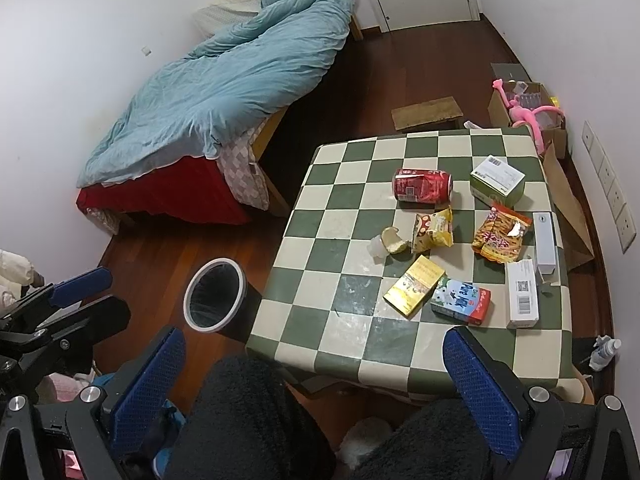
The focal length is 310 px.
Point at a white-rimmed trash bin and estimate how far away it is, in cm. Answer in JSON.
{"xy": [221, 302], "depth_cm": 107.6}
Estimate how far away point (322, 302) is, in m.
0.557
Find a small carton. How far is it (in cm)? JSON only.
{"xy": [495, 181], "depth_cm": 47.4}
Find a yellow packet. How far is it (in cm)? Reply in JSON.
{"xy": [420, 278], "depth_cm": 49.0}
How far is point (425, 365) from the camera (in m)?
0.419
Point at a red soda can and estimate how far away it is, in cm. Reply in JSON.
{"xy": [412, 186], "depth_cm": 55.2}
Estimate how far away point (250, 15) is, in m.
2.264
